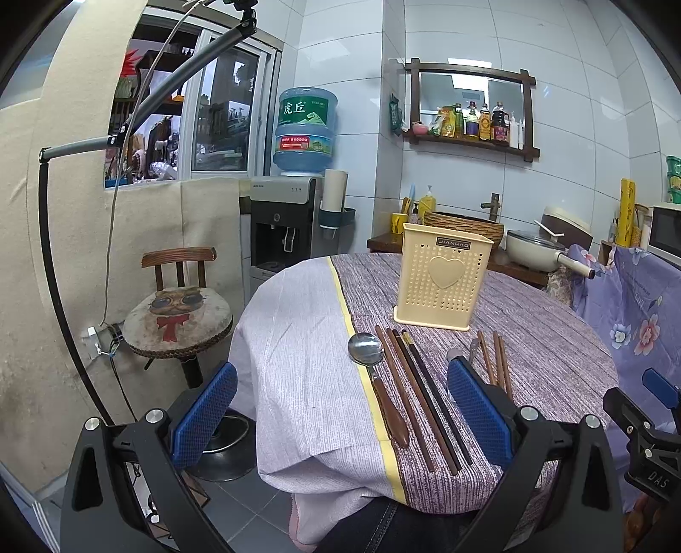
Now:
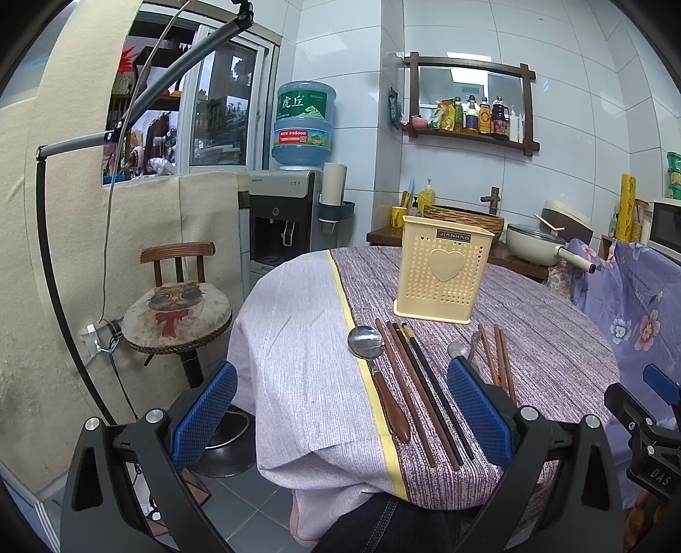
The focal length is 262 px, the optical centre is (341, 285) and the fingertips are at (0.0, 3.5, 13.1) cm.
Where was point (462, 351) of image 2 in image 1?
[462, 354]
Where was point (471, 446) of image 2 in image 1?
[470, 450]
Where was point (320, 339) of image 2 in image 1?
[321, 346]
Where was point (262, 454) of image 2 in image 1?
[263, 458]
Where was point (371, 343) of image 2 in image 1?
[371, 350]
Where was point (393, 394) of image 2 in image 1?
[392, 401]
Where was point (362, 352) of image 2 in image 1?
[362, 359]
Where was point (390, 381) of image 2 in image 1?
[389, 388]
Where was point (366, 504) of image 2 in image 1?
[366, 508]
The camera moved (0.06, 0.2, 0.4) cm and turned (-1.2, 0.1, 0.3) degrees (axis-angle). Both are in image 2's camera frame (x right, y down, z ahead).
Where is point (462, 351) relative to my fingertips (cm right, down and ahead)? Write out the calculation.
In image 1: (462, 354)
Lens distortion: too large to triangulate
Depth by eye ≈ 30.6 cm
Right of the camera ≈ 15.6 cm
Down from the camera ≈ 8.5 cm
From the fingertips = (right, down, depth) - fingertips = (15.6, 8.5, 30.6) - (0.0, 3.5, 13.1) = (15.6, 5.0, 17.5) cm
Between the fingers? no
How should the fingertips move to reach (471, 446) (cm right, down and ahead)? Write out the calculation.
In image 1: (470, 450)
Lens distortion: too large to triangulate
Depth by eye ≈ 18.1 cm
Right of the camera ≈ 11.7 cm
Down from the camera ≈ 14.4 cm
From the fingertips = (right, down, depth) - fingertips = (11.7, 14.4, 18.1) - (0.0, 3.5, 13.1) = (11.7, 10.9, 5.0) cm
Between the fingers? no
